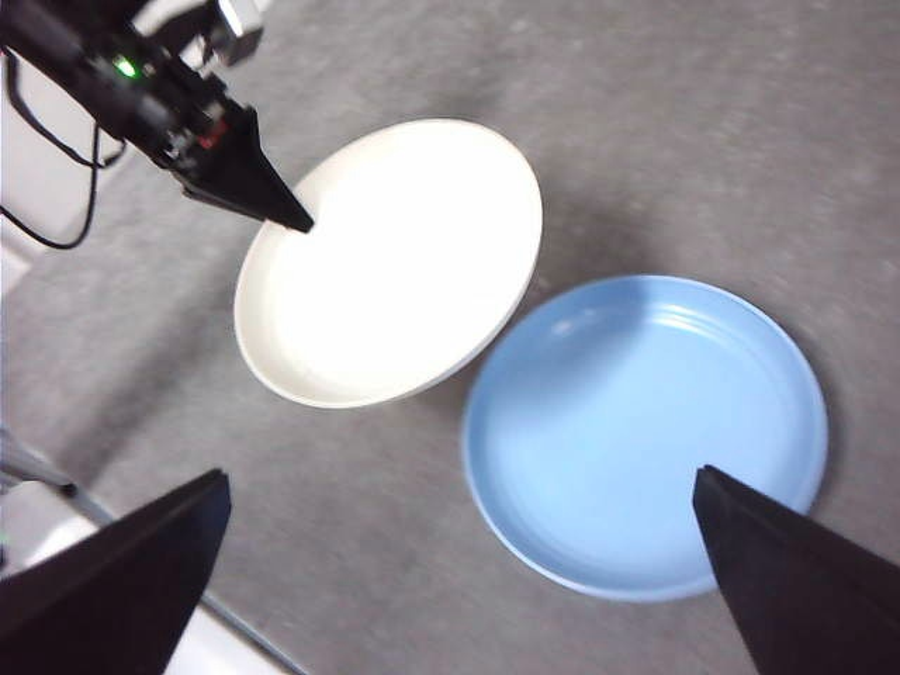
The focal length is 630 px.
How far are the pincers' tips from the white plate at (367, 308), in millimeters? Number only.
Answer:
275
If I'm looking through this camera, how far away is the blue plate at (636, 380), in millimeters? Number only.
Answer:
395
Should you shift left or right to be lined up with the blue plate at (636, 380)?
Answer:
right
